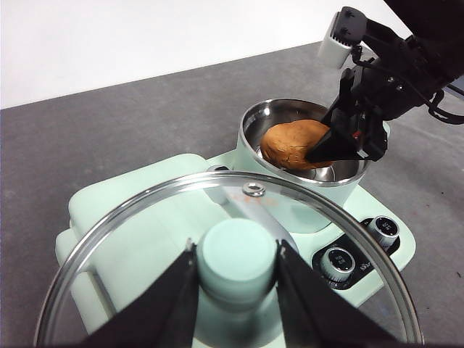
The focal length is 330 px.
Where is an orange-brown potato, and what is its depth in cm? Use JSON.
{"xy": [286, 143], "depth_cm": 38.6}
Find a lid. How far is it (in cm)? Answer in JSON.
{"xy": [222, 212], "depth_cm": 35.8}
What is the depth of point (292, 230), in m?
0.38
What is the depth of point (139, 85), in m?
0.67
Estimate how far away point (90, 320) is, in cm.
27.9
